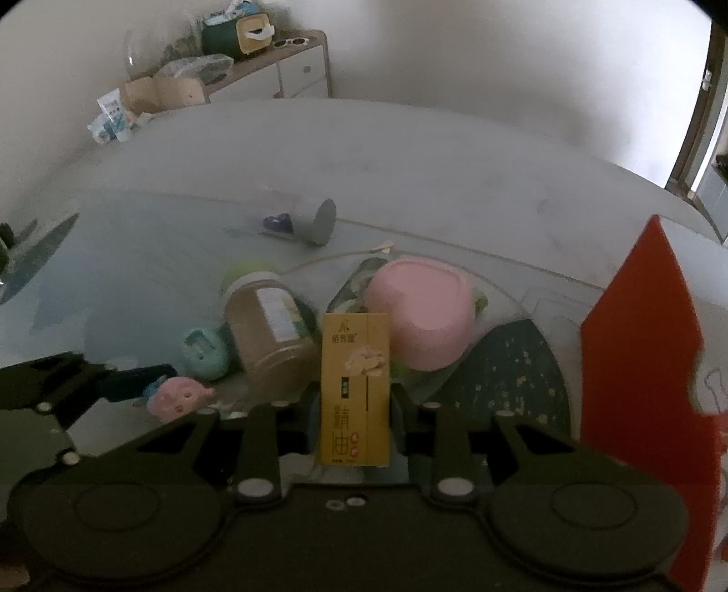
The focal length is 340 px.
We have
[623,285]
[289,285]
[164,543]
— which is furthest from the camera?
[289,285]

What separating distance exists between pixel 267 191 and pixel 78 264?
21.2cm

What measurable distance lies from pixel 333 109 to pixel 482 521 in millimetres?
491

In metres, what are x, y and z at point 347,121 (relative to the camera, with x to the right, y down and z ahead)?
(-0.021, -0.240, 0.391)

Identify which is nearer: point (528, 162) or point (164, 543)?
point (164, 543)

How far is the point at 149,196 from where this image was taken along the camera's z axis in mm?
305

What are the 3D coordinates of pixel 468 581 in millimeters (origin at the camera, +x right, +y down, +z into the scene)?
(15, 38, 33)

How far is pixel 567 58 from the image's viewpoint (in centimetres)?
63.8

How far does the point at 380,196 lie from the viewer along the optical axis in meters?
0.290

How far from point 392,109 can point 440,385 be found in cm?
39.9

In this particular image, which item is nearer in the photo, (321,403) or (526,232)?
(321,403)

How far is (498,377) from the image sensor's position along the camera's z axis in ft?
0.614

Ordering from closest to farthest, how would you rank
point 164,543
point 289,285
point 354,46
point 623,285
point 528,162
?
point 164,543, point 623,285, point 289,285, point 528,162, point 354,46

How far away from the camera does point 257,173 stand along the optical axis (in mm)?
316

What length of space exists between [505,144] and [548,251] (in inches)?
7.76

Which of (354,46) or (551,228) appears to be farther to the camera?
(354,46)

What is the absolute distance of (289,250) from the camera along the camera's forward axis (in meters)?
0.251

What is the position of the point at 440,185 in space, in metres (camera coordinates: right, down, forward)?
(0.074, -0.116, 0.302)

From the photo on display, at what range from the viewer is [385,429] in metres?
0.111

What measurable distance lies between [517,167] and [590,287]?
17.5 cm

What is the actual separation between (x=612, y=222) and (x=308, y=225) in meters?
0.306

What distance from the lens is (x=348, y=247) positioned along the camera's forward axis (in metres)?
0.251

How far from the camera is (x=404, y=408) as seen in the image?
98mm
